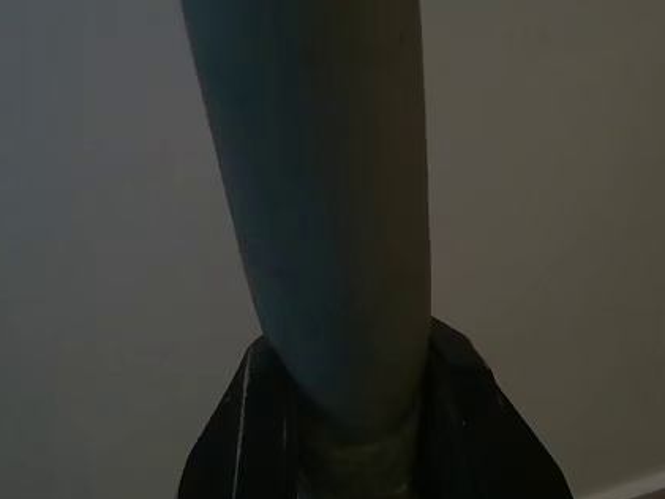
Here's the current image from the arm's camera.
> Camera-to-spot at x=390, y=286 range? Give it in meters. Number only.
0.074
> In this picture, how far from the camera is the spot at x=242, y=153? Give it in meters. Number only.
0.063
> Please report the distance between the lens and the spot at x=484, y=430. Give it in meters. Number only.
0.074
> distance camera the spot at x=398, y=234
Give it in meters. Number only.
0.072
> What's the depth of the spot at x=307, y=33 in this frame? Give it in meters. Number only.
0.056
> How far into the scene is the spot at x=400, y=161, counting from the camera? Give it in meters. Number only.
0.068
